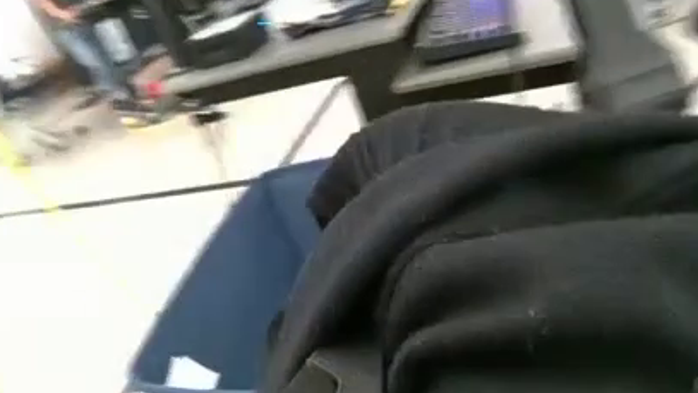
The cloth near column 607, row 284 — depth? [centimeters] Roughly 8.0 cm.
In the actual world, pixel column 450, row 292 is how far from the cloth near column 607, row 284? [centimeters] Best guess: 2.2 cm.
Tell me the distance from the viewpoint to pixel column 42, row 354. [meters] The depth is 2.170 m.
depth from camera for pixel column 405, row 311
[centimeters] 8.4 cm or so.
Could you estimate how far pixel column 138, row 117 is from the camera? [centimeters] 449.1 cm, roughly.
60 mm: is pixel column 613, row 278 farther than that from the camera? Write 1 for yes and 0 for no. 1
